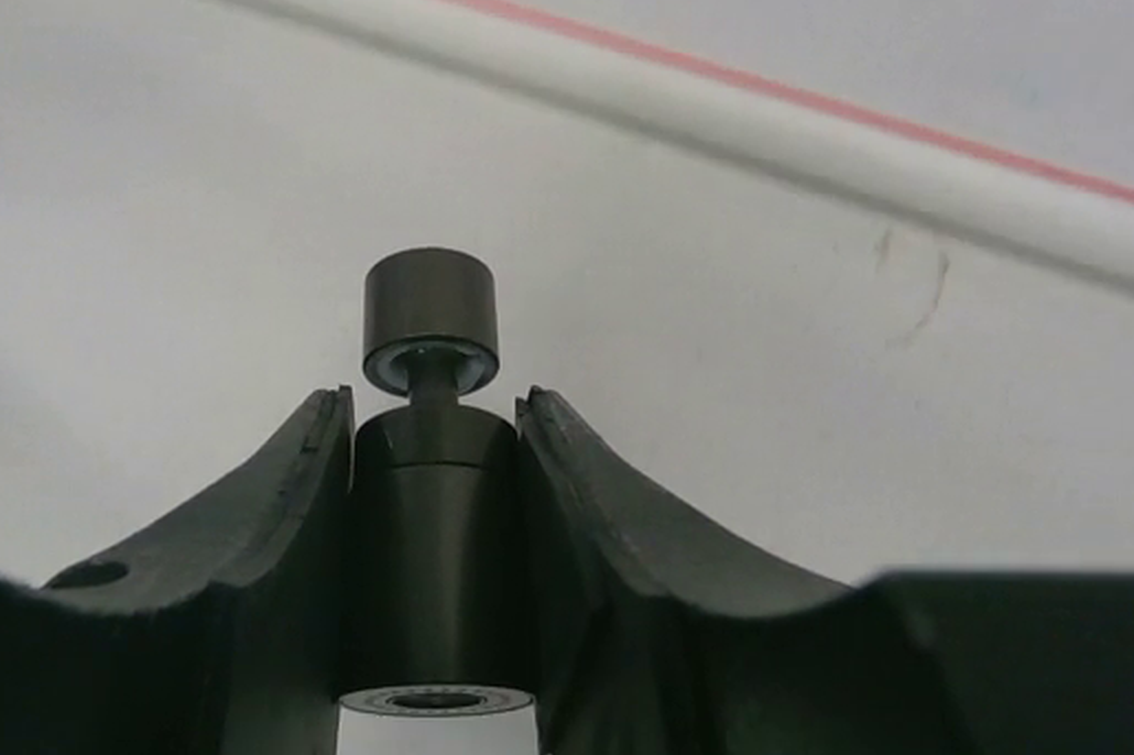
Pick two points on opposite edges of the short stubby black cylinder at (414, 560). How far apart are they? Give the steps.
Actual span ~ 2.5 cm
Edge pixels: (351, 558), (525, 564)
Span in the image = sqrt((525 - 351)**2 + (564 - 558)**2) = 174 px
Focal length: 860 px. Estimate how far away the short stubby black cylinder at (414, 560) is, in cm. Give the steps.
Distance = focal length * actual span / span in the image = 860 * 2.5 / 174 = 12.4 cm
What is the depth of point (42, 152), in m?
0.297
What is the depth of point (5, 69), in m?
0.316
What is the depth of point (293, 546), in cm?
8.8
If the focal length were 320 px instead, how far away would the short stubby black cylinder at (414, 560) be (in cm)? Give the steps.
Distance = focal length * actual span / span in the image = 320 * 2.5 / 174 = 4.6 cm
